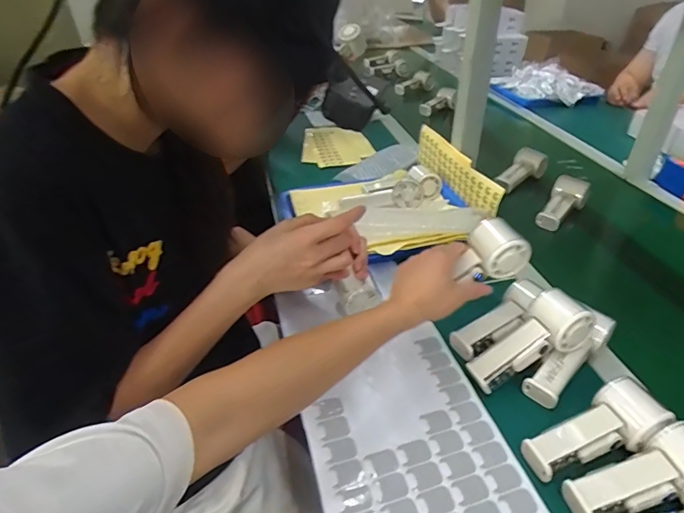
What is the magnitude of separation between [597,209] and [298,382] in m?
0.97

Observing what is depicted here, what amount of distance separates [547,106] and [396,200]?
92.4 cm

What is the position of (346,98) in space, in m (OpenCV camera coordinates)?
(0.005, -0.147, 0.410)

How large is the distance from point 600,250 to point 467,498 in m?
0.90

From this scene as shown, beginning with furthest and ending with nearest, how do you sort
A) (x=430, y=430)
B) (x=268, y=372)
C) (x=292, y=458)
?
1. (x=292, y=458)
2. (x=430, y=430)
3. (x=268, y=372)

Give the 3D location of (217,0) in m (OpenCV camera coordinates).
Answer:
(-0.099, -0.205, 0.364)

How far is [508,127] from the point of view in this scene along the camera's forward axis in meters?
1.42

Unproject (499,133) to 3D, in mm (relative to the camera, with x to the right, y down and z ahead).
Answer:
(538, -417, 1460)

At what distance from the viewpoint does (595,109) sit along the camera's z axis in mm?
1397

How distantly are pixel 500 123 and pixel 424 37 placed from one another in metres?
1.16

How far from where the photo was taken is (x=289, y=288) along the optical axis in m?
0.49

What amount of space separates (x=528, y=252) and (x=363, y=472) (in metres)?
0.31

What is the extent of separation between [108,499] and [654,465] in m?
0.46

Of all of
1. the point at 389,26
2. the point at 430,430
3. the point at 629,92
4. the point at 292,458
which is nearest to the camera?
the point at 430,430

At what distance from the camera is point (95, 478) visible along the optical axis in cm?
25.9

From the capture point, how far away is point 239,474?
67.7 cm

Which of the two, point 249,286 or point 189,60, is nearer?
point 189,60

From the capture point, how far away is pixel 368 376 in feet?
1.79

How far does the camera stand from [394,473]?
44.3cm

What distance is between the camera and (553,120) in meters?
1.39

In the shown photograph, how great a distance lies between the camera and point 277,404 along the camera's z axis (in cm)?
37.1

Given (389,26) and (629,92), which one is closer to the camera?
(629,92)

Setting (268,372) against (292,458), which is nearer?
(268,372)
